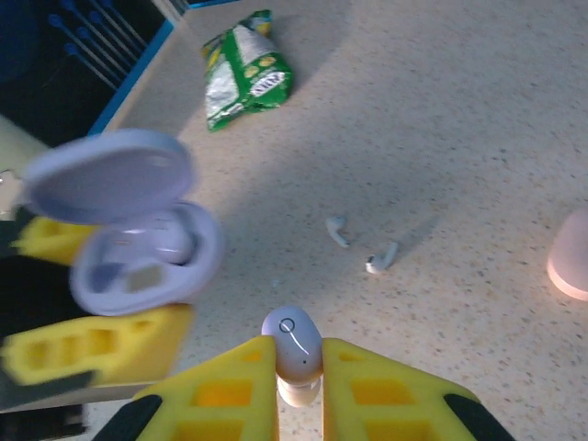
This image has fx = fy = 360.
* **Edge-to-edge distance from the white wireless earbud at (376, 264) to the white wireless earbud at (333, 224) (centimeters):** 2.8
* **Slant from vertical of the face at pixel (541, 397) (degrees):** 90
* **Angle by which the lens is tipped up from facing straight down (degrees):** 38
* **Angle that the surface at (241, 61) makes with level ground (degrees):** 24
